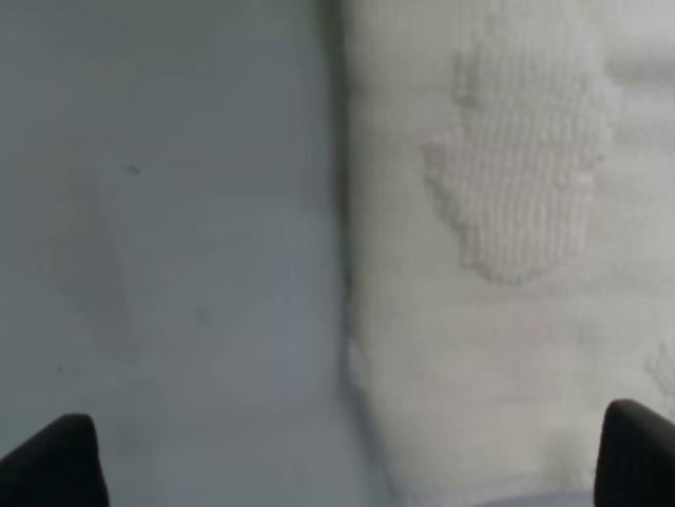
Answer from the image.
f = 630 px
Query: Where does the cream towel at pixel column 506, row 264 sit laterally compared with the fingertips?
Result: It's 0.027 meters to the right.
